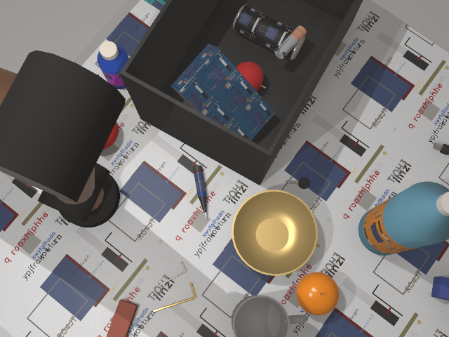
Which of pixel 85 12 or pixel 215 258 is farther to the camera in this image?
pixel 85 12

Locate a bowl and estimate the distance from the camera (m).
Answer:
(274, 232), 0.983 m

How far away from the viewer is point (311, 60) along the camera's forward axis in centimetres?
106.1

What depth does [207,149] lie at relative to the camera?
0.967 meters

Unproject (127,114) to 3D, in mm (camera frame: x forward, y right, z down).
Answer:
(1038, -186, -104)

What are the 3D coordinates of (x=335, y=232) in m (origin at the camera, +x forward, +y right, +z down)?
(0.988, 0.203, 0.116)

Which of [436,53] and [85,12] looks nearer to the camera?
[436,53]

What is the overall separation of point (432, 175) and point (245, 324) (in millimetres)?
441

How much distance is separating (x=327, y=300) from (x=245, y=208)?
0.210 metres

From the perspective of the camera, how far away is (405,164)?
3.337ft

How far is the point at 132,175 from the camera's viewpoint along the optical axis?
1010 mm

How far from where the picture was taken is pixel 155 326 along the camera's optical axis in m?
0.949

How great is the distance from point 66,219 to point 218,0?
20.40 inches

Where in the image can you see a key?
[300,182]

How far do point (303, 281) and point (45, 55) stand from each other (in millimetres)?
641

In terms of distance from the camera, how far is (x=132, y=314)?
93.5 centimetres

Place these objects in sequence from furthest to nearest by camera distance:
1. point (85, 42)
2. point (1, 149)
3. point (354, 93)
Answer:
point (85, 42) > point (354, 93) > point (1, 149)

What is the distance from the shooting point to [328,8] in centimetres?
106.6

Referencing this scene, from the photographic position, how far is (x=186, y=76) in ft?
2.960
